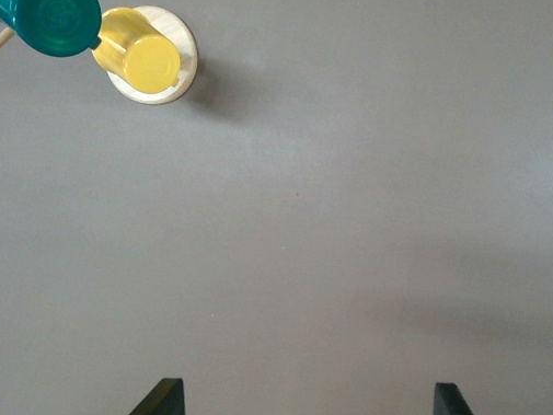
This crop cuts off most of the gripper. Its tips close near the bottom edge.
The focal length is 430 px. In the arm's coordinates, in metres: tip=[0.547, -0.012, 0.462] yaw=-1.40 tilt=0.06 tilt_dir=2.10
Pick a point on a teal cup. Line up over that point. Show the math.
Teal cup: pixel (48, 13)
Where the gripper would land: (346, 253)
Error right in the image: about -0.221 m
Error up in the image: about 0.228 m
Image right, in the arm's axes = (cos(yaw), sin(yaw)) = (cos(-1.40), sin(-1.40)) = (0.170, -0.985)
Image up, in the arm's axes = (-sin(yaw), cos(yaw)) = (0.985, 0.170)
Move = error right * image right + error up * image up = -0.221 * (0.170, -0.985) + 0.228 * (0.985, 0.170) = (0.187, 0.256) m
Target = tip + move = (0.547, -0.012) + (0.187, 0.256) = (0.734, 0.244) m
Distance to move = sqrt(0.187^2 + 0.256^2) = 0.317 m
Lined up before moving (within 0.02 m)? 0.317 >= 0.02, so no
